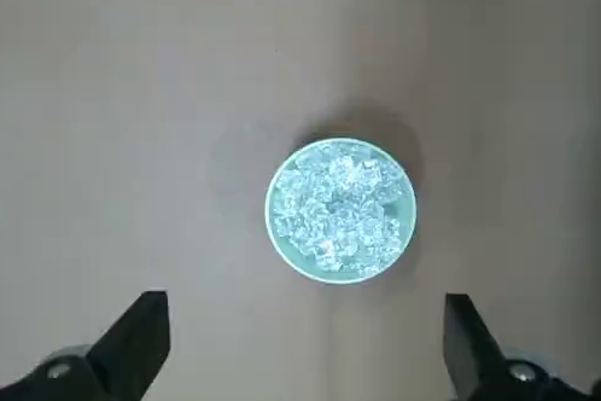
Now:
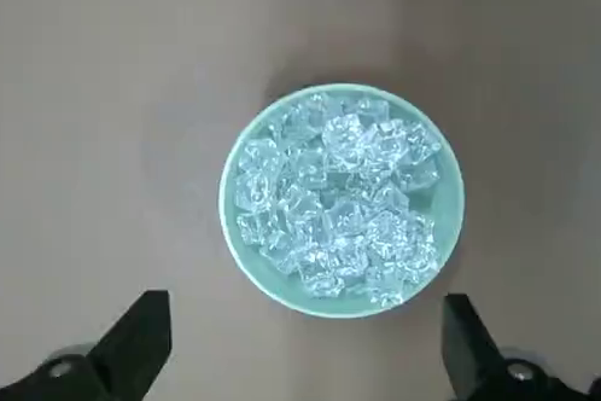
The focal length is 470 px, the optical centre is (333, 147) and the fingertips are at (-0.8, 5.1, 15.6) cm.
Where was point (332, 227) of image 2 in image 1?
[335, 225]
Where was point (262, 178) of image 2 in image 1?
[291, 194]
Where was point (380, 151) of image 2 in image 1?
[364, 179]
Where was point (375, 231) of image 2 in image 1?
[362, 228]
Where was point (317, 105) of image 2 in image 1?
[327, 150]
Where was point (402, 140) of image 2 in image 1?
[378, 172]
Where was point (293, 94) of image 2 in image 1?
[312, 144]
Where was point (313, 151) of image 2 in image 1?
[322, 178]
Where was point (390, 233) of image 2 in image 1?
[371, 229]
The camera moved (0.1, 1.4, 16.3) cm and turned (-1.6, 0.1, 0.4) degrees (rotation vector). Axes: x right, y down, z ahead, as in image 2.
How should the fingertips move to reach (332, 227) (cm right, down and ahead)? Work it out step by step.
In image 1: (335, 225)
Lens distortion: small, but the shift is too small to rely on once the turn is undone
Depth ≈ 27.5 cm
Right of the camera = (x - centre x) * depth / focal length = (332 - 333) * 27.5 / 470 = -0.1 cm
Down from the camera = (y - centre y) * depth / focal length = (227 - 147) * 27.5 / 470 = 4.7 cm
Offset = (right, down, depth) - fingertips = (-0.1, 4.7, 27.5) - (-0.8, 5.1, 15.6) = (0.7, -0.4, 11.9) cm
Between the fingers? no
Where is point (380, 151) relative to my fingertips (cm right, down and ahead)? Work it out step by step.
In image 1: (364, 179)
Lens distortion: small
Without the rotation = (364, 179) rotated by (1.6, -0.1, -0.4) degrees = (363, 166)
Shift in x = 363 - 380 = -17 px
Pixels from centre = 363 - 333 = 30 px
Depth = (focal length * move right - pixels from centre * move ahead) / shift = (470 * 0.1 - 30 * 16.3) / (-17) = (47 - 489) / (-17) = -442 / (-17) = 26.0 cm
Right of the camera = (x - centre x) * depth / focal length = (380 - 333) * 26.0 / 470 = 2.6 cm
Down from the camera = (y - centre y) * depth / focal length = (151 - 147) * 26.0 / 470 = 0.2 cm
Offset = (right, down, depth) - fingertips = (2.6, 0.2, 26.0) - (-0.8, 5.1, 15.6) = (3.4, -4.9, 10.4) cm
Between the fingers? no
